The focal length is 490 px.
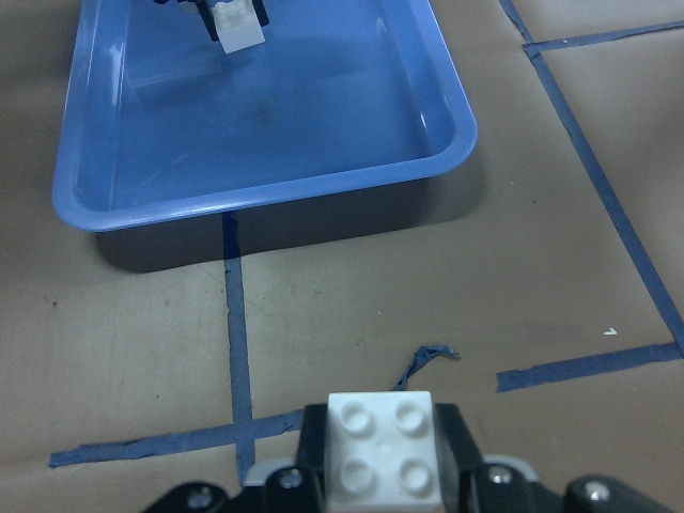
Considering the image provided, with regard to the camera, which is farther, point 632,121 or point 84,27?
point 84,27

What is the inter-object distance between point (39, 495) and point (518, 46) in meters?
0.43

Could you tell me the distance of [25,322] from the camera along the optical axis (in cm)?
29.7

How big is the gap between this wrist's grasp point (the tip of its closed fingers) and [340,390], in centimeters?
10.9

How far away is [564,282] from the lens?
0.947ft

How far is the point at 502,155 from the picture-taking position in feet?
1.10

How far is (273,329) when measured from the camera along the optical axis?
0.936ft

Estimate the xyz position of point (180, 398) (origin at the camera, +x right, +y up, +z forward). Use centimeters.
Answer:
(-9.2, -7.9, 27.0)

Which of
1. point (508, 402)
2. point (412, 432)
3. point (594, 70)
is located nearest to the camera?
point (412, 432)

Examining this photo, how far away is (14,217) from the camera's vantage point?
13.24 inches

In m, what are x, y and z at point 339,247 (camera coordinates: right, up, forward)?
(-0.006, 0.004, 0.309)

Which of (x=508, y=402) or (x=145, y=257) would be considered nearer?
(x=508, y=402)

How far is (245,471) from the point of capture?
250mm

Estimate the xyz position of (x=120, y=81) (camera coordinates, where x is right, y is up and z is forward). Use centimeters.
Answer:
(-18.1, 13.6, 39.1)

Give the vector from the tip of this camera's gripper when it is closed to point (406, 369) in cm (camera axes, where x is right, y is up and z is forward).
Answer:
(2.1, -0.3, 10.9)

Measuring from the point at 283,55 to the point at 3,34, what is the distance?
26.2 centimetres

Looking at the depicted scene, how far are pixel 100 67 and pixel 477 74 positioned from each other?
0.941 ft

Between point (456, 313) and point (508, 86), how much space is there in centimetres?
18.8

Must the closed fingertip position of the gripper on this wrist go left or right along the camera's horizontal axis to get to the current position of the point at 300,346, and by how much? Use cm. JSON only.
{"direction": "left", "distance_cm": 3.8}

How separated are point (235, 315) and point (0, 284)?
156 millimetres

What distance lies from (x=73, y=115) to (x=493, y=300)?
301 mm

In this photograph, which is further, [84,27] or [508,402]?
[84,27]

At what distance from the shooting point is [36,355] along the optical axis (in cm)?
28.7

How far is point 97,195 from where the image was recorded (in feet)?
1.06

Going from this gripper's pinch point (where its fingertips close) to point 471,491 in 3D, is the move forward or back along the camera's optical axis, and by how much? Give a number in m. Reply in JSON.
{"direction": "back", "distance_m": 0.048}

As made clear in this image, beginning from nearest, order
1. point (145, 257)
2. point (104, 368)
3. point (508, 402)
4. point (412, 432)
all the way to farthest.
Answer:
point (412, 432), point (508, 402), point (104, 368), point (145, 257)

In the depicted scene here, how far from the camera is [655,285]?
0.28 meters
